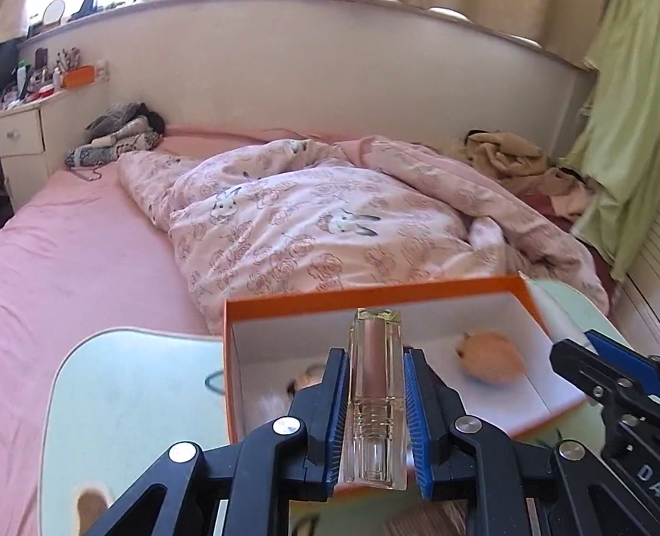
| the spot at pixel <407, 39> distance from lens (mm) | 944 |
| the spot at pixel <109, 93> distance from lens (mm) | 1101 |
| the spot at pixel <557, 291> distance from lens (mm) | 360 |
